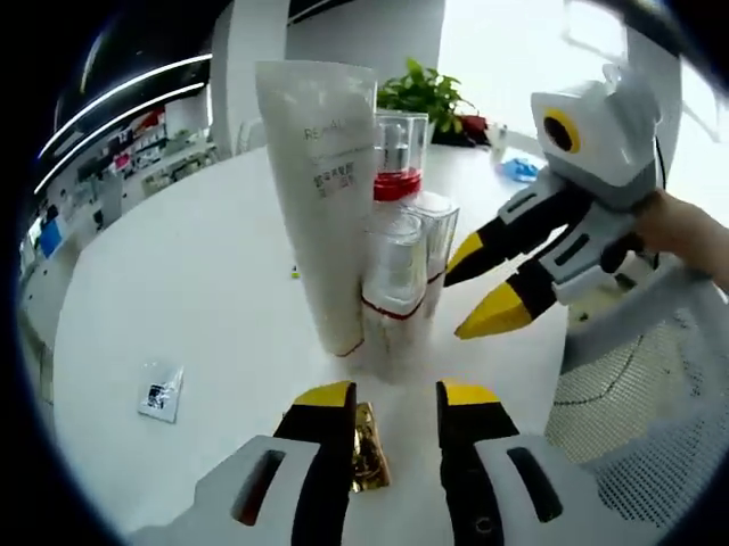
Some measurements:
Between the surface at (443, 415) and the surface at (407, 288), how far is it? Approximately 2 inches
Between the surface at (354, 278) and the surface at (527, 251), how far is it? Approximately 5 inches
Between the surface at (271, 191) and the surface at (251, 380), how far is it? Approximately 16 inches
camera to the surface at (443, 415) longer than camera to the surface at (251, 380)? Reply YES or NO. NO
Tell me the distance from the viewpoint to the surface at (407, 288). Approximately 4 inches
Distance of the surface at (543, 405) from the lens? Approximately 6 inches
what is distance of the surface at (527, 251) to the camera Approximately 6 inches
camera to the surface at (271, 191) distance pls Approximately 17 inches
